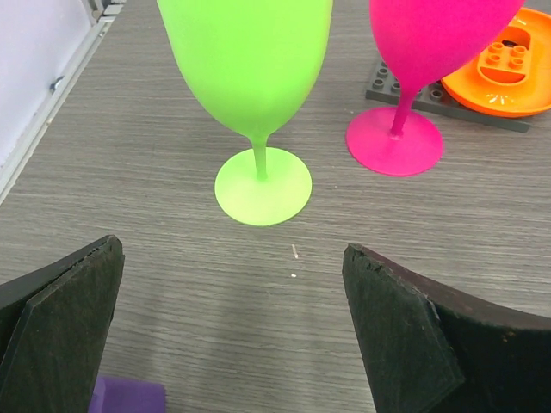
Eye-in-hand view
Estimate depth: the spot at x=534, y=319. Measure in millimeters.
77 millimeters.
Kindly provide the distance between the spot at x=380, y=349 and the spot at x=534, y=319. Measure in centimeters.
4.6 centimeters.
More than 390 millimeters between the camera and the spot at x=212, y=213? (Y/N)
N.
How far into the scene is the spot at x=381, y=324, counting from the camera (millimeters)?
111 millimeters.
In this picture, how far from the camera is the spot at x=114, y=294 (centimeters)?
13.6 centimeters.
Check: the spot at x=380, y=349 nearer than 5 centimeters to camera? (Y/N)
N.
